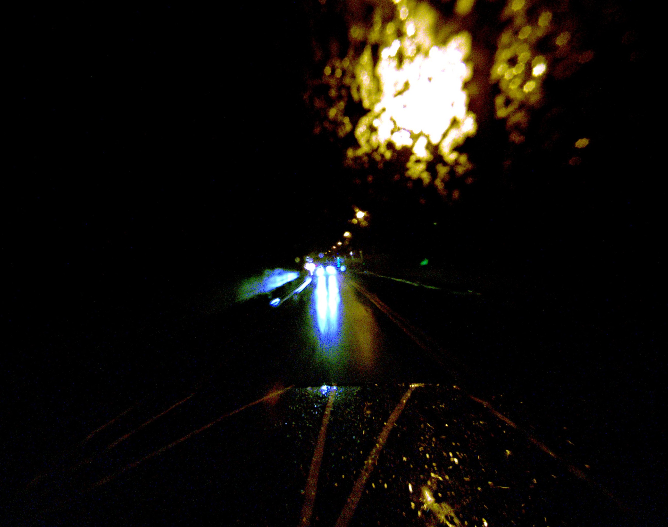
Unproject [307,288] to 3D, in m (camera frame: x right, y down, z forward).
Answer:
(-1.97, 1.57, 16.65)

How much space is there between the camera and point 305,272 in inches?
1385

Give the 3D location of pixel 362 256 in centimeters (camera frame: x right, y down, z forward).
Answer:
(518, -189, 4460)

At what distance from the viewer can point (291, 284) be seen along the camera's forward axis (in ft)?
58.9

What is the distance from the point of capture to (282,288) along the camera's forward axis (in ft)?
48.5

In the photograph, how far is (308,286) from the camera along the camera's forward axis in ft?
58.3

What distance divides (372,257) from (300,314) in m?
29.6

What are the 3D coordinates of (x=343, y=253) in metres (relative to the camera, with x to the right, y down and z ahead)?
(2.40, -3.55, 67.60)

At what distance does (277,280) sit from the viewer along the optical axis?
1477 centimetres

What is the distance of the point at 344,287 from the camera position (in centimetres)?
1611

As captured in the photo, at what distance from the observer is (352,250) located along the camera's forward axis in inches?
2060

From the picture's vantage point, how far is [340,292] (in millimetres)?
13574

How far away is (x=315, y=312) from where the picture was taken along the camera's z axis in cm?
818

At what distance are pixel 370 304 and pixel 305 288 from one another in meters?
7.91

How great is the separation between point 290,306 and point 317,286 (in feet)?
25.1
